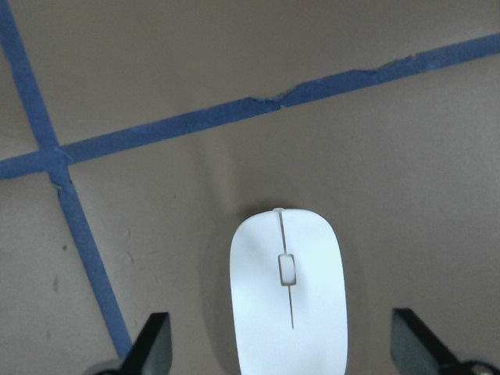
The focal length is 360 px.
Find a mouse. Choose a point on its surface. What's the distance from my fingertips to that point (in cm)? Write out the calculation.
Where the fingertips would meet: pixel (279, 320), depth ≈ 16.0 cm
Mouse: pixel (287, 304), depth ≈ 18.7 cm
Forward = object depth - fingertip depth = 18.7 - 16.0 = 2.7 cm
Right of the fingertips ≈ 0.6 cm
Down from the fingertips ≈ 0.2 cm
Distance = √(forward² + right² + down²) = √(2.7² + 0.6² + 0.2²) = 2.8 cm
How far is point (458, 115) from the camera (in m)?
0.20
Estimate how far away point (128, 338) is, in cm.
20.6
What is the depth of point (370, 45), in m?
0.18
